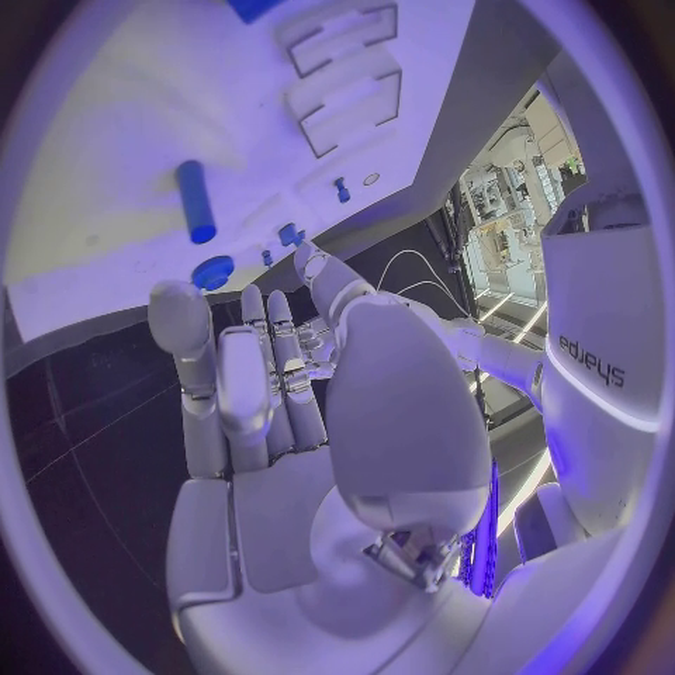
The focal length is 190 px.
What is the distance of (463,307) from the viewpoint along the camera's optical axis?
2.153 feet

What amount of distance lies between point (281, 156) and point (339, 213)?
169mm

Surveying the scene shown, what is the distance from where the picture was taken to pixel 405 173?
0.236 meters

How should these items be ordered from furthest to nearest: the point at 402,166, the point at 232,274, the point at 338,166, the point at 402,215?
the point at 402,215 > the point at 232,274 > the point at 402,166 > the point at 338,166

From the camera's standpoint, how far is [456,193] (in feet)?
1.740

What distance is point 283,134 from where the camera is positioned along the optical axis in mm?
104

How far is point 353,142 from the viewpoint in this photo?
0.447 ft

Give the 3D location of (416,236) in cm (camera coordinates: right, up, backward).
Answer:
(34.5, 31.8, -67.1)

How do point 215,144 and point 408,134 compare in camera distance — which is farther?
point 408,134

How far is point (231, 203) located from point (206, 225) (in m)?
0.085

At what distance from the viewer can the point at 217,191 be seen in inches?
4.77

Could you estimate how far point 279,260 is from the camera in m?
0.366

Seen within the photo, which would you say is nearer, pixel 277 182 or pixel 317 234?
pixel 277 182

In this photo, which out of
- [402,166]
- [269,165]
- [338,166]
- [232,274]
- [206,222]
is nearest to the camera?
[206,222]

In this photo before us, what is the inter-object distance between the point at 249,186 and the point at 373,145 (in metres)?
0.123

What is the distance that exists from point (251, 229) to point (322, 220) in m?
0.118

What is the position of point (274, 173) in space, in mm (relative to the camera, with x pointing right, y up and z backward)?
(-48, 114, -138)

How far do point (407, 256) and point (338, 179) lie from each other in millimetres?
598

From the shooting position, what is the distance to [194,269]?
0.207 m

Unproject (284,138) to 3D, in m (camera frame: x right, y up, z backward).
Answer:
(-0.033, 0.116, -0.108)

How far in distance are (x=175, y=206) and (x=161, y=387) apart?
684mm

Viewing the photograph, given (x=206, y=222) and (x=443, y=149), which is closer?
(x=206, y=222)

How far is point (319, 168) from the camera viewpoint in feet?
0.512
